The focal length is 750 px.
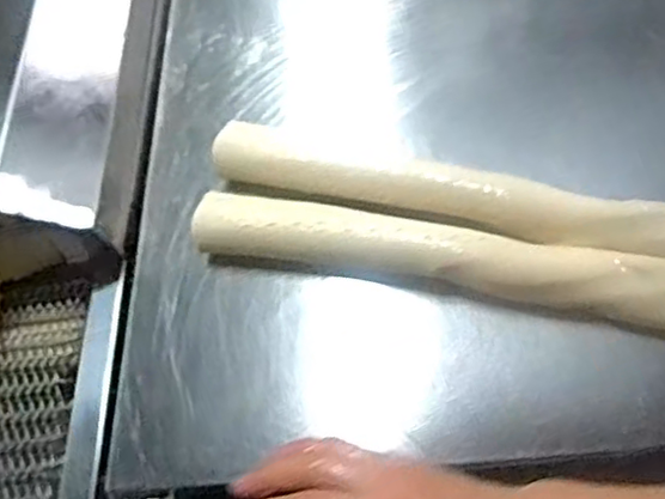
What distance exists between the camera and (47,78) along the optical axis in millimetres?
628

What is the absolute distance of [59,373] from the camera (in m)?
0.62

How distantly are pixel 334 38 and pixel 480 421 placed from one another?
1.237 feet

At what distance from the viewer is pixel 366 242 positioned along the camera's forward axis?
57.0 centimetres

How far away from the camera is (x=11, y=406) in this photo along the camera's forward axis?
0.62 metres

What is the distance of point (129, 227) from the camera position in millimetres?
652

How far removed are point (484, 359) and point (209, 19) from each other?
423 mm

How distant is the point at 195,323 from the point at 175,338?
0.02m

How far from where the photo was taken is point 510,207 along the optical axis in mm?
572

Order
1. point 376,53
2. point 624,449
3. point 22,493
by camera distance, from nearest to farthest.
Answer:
point 624,449
point 22,493
point 376,53

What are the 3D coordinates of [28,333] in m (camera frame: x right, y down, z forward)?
(-0.232, 0.063, 0.640)

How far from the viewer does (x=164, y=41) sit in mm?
730

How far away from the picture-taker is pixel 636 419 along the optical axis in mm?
524

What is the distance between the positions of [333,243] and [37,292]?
24.9 cm

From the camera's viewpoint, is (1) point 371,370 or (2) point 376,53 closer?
(1) point 371,370

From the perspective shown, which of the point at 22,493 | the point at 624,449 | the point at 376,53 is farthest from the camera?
the point at 376,53

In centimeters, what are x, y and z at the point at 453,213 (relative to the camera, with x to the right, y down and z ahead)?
(9.7, -2.8, 58.8)

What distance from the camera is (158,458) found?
0.57 meters

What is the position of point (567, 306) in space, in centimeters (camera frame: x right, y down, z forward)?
(17.4, 4.3, 54.1)

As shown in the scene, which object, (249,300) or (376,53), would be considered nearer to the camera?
(249,300)

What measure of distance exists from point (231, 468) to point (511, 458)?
197 mm

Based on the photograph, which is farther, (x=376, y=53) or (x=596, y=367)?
(x=376, y=53)

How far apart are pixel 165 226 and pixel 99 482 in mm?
198
